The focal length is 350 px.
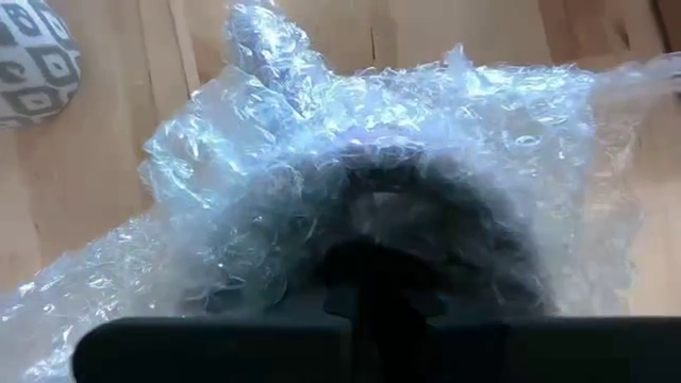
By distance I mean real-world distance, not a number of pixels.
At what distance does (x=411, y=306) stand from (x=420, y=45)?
0.143m

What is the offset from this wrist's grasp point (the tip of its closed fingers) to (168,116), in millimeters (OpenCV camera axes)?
(-88, -53, 45)

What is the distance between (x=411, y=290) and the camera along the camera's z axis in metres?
0.068

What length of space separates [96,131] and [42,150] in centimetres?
2.4

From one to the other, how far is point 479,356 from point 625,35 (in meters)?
0.220

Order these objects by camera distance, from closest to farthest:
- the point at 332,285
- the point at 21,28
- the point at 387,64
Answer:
1. the point at 332,285
2. the point at 21,28
3. the point at 387,64

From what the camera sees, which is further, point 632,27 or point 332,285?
point 632,27

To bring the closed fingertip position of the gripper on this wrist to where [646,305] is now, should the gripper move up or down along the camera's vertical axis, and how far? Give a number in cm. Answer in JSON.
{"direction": "down", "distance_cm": 4.0}

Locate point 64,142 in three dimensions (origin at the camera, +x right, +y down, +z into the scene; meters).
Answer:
(-0.121, -0.022, 0.149)

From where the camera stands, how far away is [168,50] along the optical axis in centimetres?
15.5

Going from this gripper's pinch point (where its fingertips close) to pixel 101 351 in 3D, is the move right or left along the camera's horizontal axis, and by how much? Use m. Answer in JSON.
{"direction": "left", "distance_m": 0.035}

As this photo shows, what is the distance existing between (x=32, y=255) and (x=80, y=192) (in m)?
0.033

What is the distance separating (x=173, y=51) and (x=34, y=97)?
0.185 feet

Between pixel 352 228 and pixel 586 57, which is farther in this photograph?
pixel 586 57

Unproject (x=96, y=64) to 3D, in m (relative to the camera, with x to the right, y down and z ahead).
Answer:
(-0.108, -0.057, 0.151)

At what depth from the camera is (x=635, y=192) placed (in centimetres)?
18.1

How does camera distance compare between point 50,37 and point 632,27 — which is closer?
point 50,37

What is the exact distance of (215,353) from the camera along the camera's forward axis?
35mm

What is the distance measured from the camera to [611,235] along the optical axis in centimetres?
18.2

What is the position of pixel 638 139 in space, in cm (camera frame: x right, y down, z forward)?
(16.0, -2.8, 18.3)

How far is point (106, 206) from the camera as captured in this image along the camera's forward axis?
15.1 centimetres

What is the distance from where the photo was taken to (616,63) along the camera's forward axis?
179 mm

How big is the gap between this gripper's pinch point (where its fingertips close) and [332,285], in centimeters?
4.0

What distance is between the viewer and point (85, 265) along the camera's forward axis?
0.146 metres

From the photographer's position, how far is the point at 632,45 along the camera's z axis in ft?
0.593

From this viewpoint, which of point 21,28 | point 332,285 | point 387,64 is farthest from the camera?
point 387,64

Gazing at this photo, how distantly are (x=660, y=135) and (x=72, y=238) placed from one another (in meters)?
0.293
